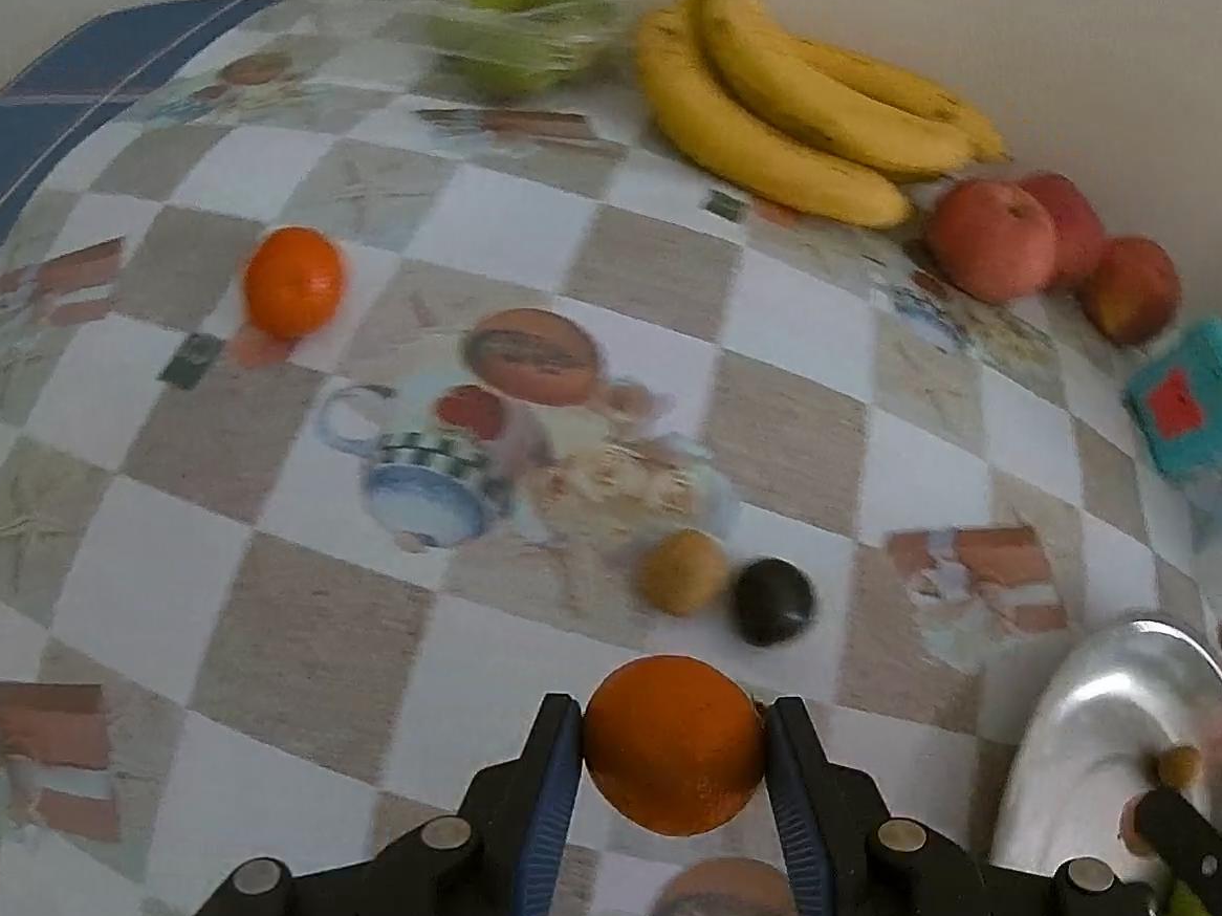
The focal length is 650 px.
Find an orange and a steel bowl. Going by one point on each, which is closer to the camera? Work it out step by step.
Orange: at (674, 739), depth ≈ 11.0 cm
Steel bowl: at (1139, 687), depth ≈ 24.6 cm
Compare the depths: 11.0 < 24.6
Closer: orange
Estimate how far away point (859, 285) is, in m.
0.286
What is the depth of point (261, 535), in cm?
17.8
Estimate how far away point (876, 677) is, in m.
0.218
